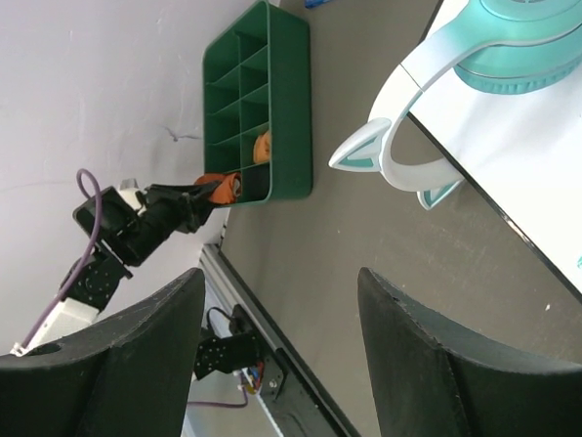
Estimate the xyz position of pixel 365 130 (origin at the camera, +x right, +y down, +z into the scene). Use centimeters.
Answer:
(5.4, -6.3, 27.7)

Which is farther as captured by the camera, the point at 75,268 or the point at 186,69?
the point at 186,69

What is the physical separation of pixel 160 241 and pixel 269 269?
0.21 meters

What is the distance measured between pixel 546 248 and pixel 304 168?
1.166 ft

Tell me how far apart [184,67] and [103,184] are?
10.87 inches

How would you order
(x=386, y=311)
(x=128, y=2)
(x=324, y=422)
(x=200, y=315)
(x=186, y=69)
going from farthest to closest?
(x=186, y=69)
(x=128, y=2)
(x=324, y=422)
(x=200, y=315)
(x=386, y=311)

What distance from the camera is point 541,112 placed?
289 mm

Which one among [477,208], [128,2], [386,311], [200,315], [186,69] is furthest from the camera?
[186,69]

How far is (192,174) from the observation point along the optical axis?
84.3 cm

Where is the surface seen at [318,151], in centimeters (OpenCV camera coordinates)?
(4.3, -10.3, 59.1)

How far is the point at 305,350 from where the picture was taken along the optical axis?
62.3 centimetres

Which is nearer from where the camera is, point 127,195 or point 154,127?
point 127,195

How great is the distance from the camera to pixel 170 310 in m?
0.10

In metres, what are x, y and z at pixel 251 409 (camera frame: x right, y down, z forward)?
(-0.079, 0.379, 0.754)

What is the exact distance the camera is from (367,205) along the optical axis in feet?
1.68

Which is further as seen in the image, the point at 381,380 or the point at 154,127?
the point at 154,127

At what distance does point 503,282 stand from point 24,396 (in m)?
0.40

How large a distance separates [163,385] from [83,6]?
69.8 centimetres

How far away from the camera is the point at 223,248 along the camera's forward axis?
0.86 m

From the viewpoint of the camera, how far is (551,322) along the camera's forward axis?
33.5 cm

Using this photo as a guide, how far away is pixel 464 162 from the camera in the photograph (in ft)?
1.17

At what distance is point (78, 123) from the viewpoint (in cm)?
68.0

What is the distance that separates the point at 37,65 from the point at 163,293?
675 millimetres
